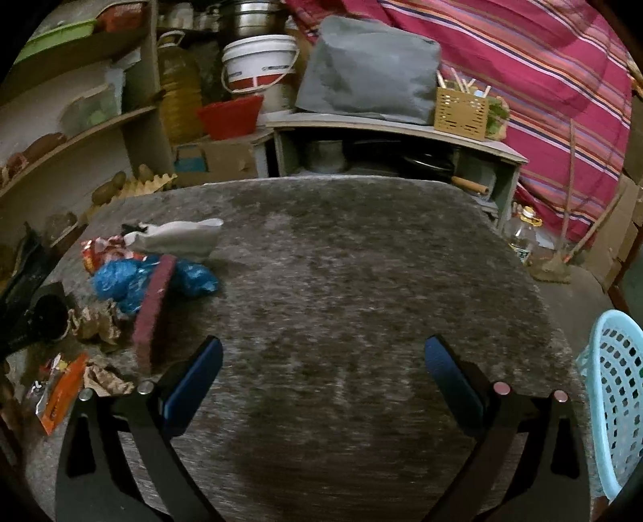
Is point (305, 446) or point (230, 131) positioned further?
point (230, 131)

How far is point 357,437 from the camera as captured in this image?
11.6 cm

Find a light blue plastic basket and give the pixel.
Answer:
(614, 402)

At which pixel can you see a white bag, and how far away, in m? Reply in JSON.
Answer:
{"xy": [181, 238], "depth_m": 0.177}

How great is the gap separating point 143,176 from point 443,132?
94.5cm

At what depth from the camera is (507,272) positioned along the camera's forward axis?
205 millimetres

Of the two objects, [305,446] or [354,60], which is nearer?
[305,446]

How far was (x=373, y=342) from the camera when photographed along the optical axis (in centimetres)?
16.6

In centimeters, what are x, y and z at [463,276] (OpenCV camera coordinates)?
(13.4, 1.1, 20.8)

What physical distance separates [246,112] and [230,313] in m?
0.686

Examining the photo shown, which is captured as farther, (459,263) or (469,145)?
(469,145)

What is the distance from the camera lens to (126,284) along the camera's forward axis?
0.164 metres

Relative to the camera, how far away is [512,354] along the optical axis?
14.0 centimetres

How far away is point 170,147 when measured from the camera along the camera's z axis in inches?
25.18

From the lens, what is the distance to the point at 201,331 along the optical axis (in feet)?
0.579

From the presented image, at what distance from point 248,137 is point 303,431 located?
2.394 ft

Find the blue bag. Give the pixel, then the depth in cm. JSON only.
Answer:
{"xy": [133, 276], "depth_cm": 16.8}

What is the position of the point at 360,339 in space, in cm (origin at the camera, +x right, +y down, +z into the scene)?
(2.7, 5.4, 16.8)

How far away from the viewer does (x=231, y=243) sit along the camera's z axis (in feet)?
0.860

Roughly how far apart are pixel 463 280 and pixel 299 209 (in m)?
0.209
